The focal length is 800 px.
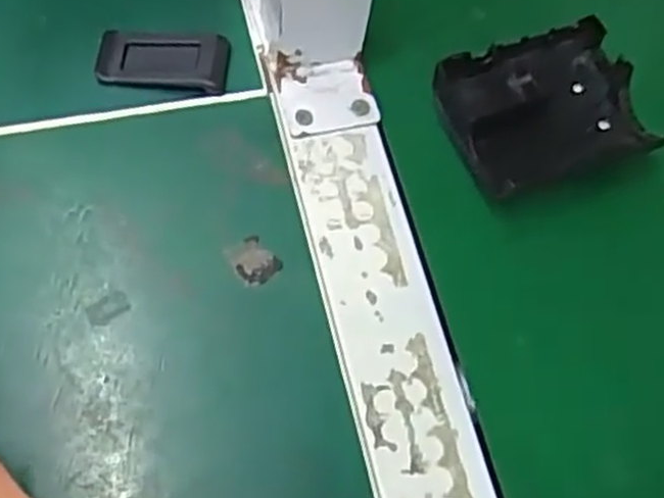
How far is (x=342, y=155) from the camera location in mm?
338

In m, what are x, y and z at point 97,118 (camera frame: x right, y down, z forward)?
(-0.099, -0.055, 0.335)

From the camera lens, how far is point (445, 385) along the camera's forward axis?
0.976ft

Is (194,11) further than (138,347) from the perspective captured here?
Yes

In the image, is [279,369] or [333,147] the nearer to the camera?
[279,369]

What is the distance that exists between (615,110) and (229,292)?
0.183 meters

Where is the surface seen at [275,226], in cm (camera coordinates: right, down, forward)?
(-2.3, -0.9, 31.9)

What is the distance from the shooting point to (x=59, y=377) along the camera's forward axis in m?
0.285

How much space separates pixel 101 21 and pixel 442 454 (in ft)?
0.772

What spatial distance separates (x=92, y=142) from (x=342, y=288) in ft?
0.399

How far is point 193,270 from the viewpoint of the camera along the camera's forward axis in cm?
30.8

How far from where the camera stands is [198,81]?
1.115ft

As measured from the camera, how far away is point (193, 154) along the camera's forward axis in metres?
0.331

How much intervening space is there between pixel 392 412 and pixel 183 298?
0.293 ft

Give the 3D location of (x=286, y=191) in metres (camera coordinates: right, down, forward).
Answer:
(-0.019, -0.024, 0.328)

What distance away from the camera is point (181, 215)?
0.317 metres

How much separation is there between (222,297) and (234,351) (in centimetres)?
2.2

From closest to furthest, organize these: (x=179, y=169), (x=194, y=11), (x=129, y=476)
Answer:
(x=129, y=476) < (x=179, y=169) < (x=194, y=11)

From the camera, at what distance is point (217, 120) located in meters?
0.341

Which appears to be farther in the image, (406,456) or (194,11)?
(194,11)

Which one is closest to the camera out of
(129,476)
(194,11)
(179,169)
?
(129,476)

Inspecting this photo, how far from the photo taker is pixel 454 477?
283 mm

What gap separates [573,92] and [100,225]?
8.36 inches
